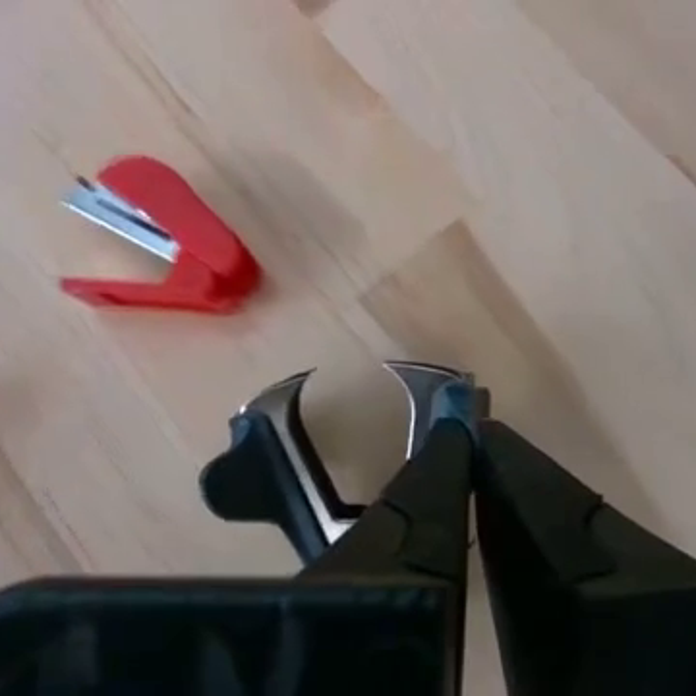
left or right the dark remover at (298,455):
Left.
